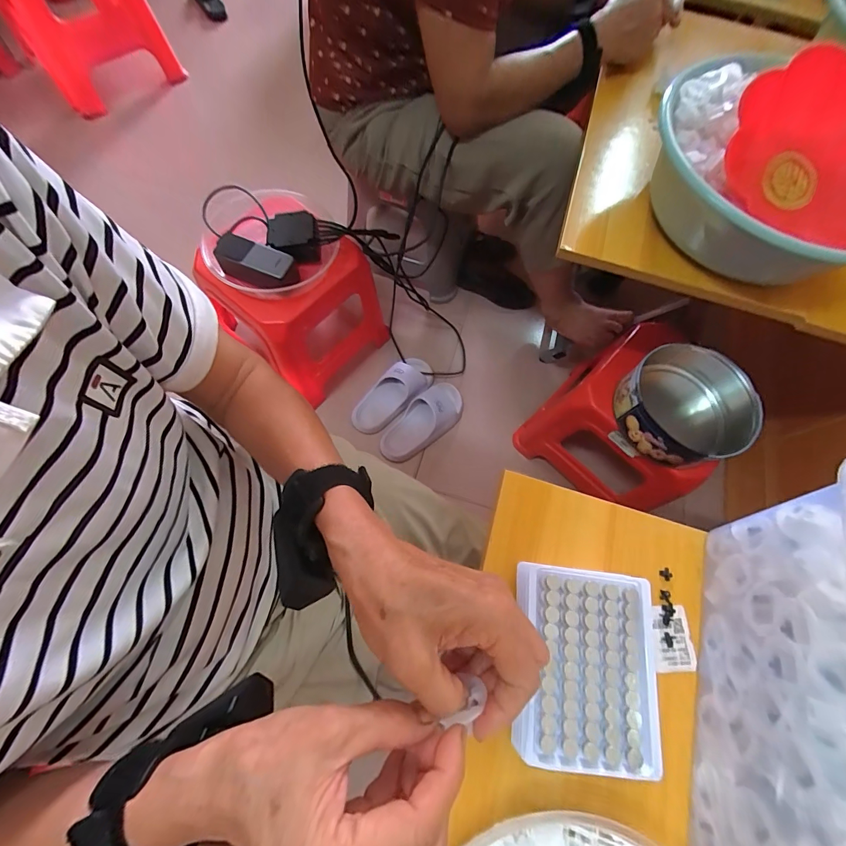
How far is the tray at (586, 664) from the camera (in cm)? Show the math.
Edges: (586, 570), (586, 775)
True size parallel to the image plane: about 15.8 cm
Size in the image = 775 - 570 = 205 px
Focal length: about 390 px
Depth = focal length * true size / size in the image = 390 * 15.8 / 205 = 30.1 cm
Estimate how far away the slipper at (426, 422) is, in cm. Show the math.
Edges: (381, 455), (458, 391)
True size parallel to the image plane: about 22.9 cm
Size in the image = sqrt((458 - 381)^2 + (455 - 391)^2) = 100 px
Depth = focal length * true size / size in the image = 390 * 22.9 / 100 = 89.3 cm
